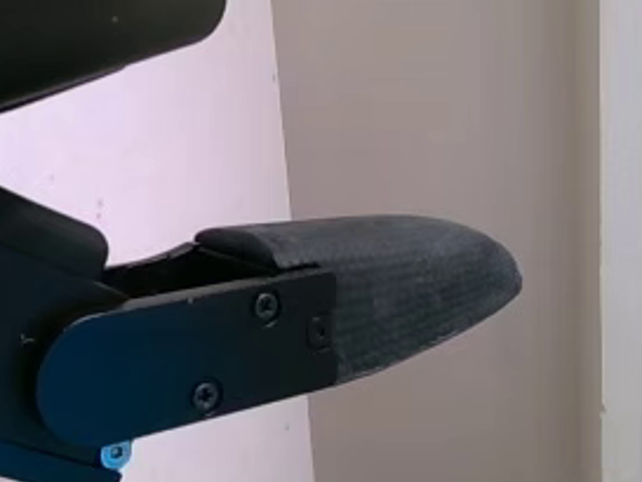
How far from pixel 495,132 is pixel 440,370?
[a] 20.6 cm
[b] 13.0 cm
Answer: [b] 13.0 cm
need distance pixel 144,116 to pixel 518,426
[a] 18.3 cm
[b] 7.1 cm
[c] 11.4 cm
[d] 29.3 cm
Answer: [d] 29.3 cm
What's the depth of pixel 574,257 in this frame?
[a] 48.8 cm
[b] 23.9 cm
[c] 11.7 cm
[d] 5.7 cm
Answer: [a] 48.8 cm
